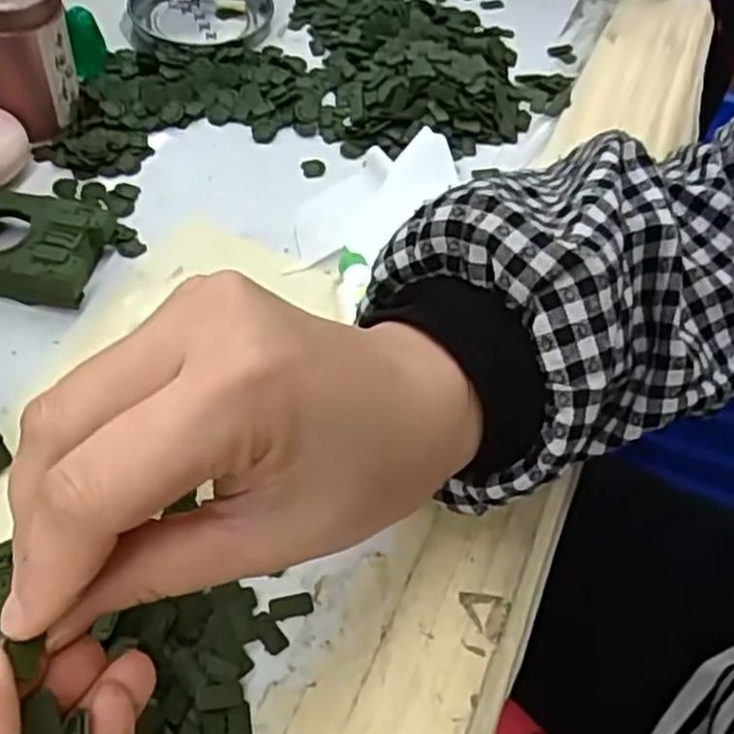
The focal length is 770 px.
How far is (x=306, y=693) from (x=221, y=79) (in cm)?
31.0

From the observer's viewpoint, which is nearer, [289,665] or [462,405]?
[462,405]

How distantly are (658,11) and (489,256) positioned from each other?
1.181ft

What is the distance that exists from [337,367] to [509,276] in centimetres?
6.6

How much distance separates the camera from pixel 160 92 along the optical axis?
0.40m

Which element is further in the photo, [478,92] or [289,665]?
[478,92]

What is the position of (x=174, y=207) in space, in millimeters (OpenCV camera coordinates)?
(-87, -71, 351)

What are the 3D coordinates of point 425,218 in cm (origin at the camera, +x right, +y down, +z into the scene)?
(1.7, -4.4, 24.1)

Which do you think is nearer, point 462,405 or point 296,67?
point 462,405

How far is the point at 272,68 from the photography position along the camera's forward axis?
1.358 feet

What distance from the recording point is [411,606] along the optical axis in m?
0.25

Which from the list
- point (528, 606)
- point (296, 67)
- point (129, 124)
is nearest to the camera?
point (528, 606)

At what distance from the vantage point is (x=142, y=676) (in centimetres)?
17.8

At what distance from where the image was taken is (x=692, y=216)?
28.9 centimetres

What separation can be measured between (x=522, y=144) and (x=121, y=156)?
19.8cm

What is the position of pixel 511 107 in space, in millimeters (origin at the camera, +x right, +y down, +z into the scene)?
(73, -132, 420)

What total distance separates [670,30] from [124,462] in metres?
0.45

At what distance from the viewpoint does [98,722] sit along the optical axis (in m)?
0.17

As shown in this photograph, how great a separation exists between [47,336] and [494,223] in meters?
0.18

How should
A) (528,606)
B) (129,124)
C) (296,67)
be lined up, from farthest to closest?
(296,67)
(129,124)
(528,606)

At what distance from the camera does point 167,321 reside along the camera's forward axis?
0.17 metres

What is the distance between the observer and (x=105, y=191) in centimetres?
35.8

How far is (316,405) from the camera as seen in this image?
16.5 centimetres
